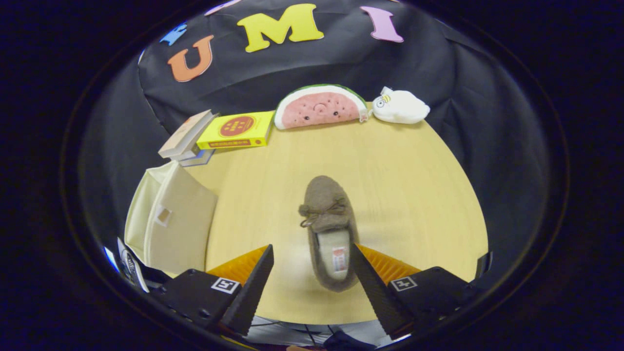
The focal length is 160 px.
Question: Which lies at the greater depth: the spot at pixel [389, 160] or the yellow box at [234, 130]?
Answer: The yellow box at [234, 130].

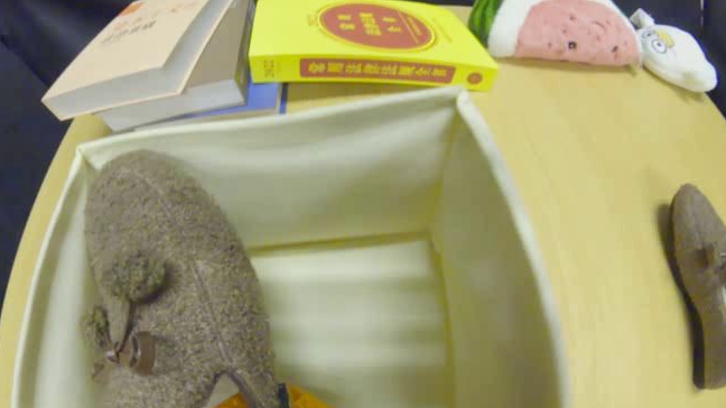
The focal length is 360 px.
Question: Which lies at the greater depth: the open cream fabric storage box at [493, 289] or the yellow book at [370, 43]?
Answer: The yellow book.

